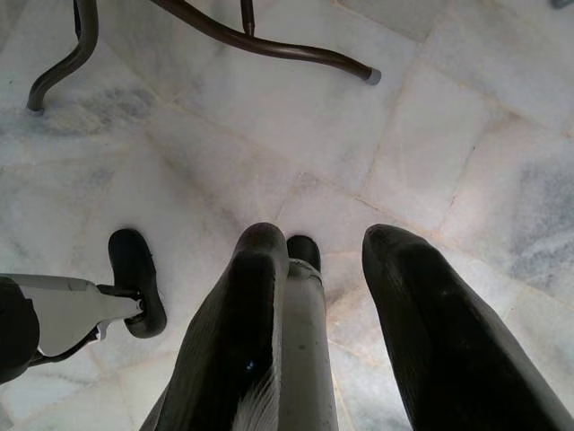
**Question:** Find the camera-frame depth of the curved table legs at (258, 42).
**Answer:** approximately 20.5 inches

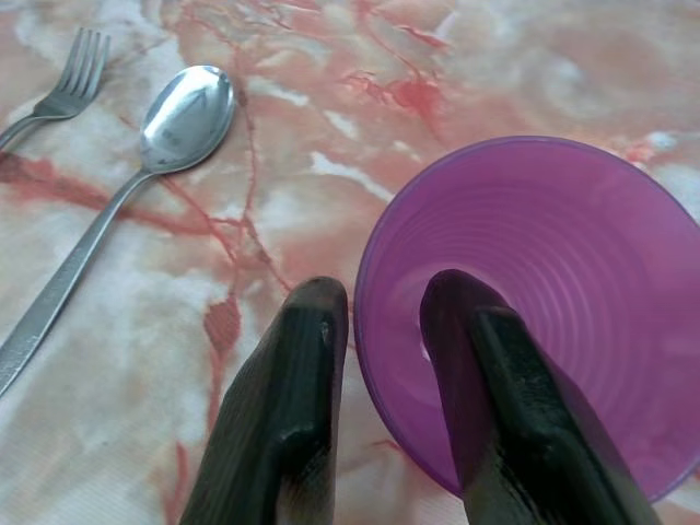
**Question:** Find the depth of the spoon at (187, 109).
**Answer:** approximately 7.7 inches

